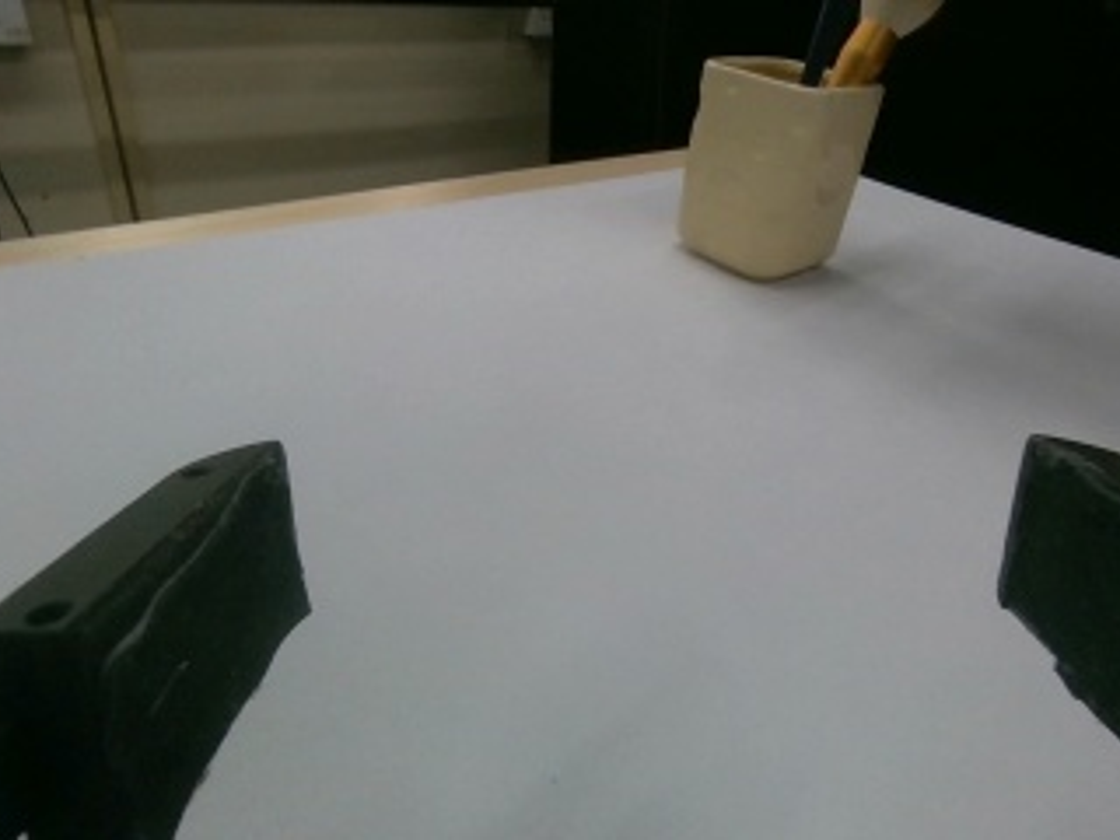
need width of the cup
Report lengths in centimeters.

9.4 centimeters

